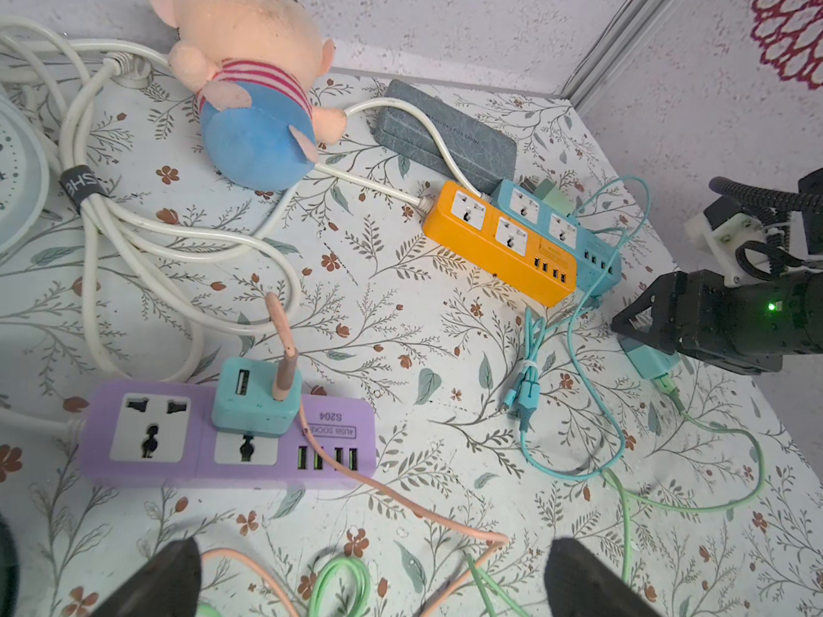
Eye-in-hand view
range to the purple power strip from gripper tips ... 0.152 m
